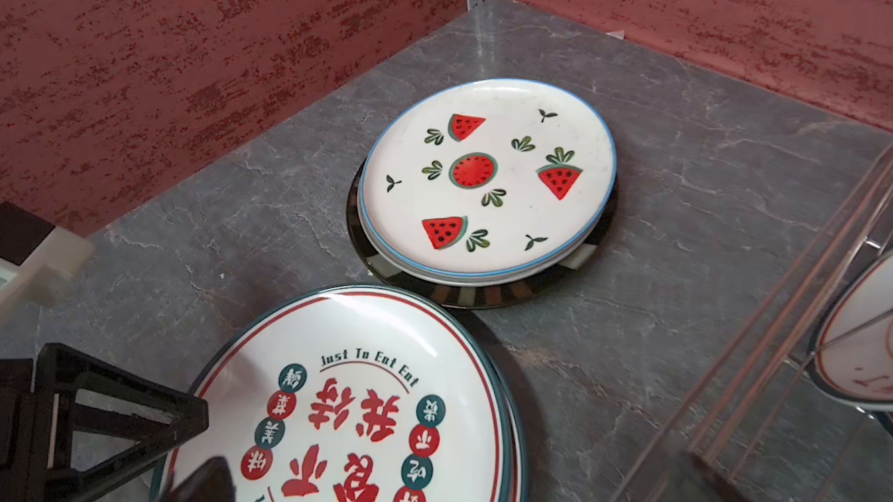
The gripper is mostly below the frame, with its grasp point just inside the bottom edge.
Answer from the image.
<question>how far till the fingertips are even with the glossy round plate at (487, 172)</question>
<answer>About 11.5 inches.</answer>
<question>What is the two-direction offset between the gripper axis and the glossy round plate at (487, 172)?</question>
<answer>Right 1.4 inches, down 1.5 inches.</answer>
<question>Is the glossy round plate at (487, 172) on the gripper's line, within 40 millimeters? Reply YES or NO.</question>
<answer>NO.</answer>
